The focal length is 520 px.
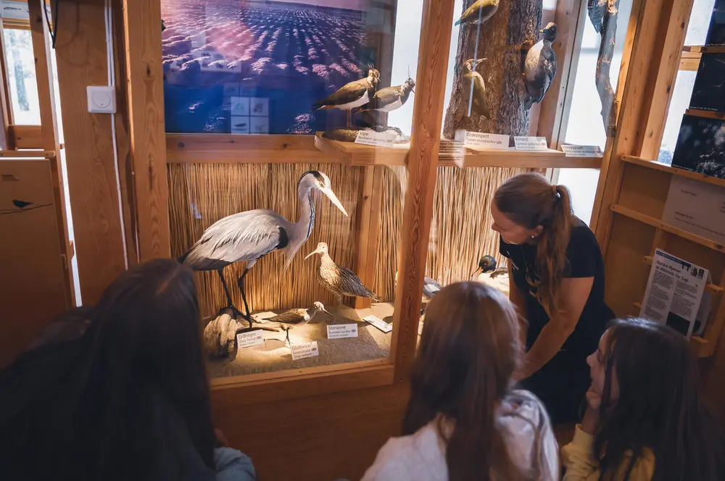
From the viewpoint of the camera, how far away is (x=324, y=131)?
2.09m

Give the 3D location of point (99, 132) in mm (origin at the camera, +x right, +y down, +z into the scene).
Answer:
(-964, -397, 1909)

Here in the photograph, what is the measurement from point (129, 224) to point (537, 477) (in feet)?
5.56

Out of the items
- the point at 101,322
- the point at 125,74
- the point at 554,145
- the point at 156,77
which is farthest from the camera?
the point at 554,145

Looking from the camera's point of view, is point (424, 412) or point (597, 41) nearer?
point (424, 412)

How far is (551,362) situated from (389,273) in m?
0.81

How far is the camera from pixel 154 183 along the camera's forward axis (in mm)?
1692

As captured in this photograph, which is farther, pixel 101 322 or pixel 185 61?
pixel 185 61

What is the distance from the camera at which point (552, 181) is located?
2.45 metres

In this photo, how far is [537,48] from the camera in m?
2.11

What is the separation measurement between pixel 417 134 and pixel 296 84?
0.52 meters

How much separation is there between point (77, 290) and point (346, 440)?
151 centimetres

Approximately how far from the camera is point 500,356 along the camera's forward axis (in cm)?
102

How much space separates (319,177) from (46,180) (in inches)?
38.8

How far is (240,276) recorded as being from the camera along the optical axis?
222cm

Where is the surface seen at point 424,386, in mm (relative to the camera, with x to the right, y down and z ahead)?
(122, 288, 1027)

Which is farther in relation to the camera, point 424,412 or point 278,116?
point 278,116

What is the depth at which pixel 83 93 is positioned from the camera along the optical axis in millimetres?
1871

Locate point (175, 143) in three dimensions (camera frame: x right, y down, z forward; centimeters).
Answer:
(-68, -35, 188)

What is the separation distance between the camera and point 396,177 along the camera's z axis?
213cm

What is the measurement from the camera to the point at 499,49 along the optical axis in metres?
2.08

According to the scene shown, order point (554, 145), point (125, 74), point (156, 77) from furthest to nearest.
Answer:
point (554, 145) > point (125, 74) > point (156, 77)

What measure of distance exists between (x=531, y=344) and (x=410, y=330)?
1.57 feet
